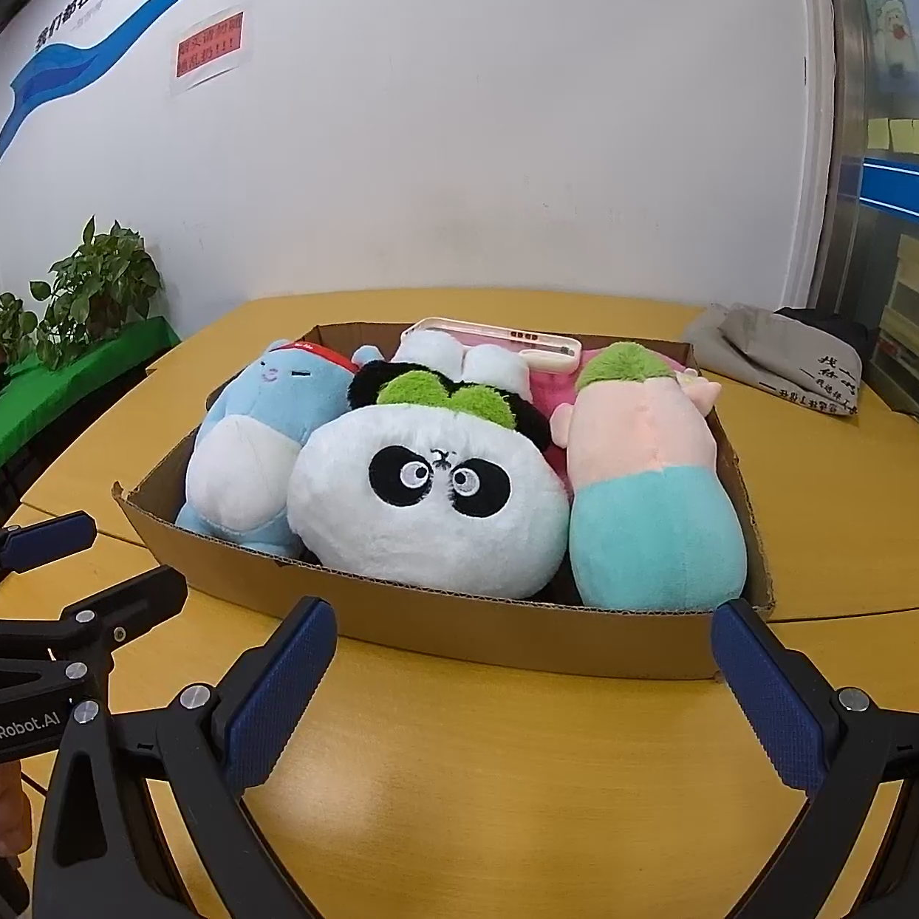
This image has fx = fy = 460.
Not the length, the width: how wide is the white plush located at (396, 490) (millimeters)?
100 mm
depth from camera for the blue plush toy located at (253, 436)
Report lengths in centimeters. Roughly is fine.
28 cm
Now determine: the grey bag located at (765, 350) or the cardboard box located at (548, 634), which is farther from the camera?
the grey bag
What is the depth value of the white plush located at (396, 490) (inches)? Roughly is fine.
9 in
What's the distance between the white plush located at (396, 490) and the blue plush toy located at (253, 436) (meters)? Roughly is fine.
0.14 m
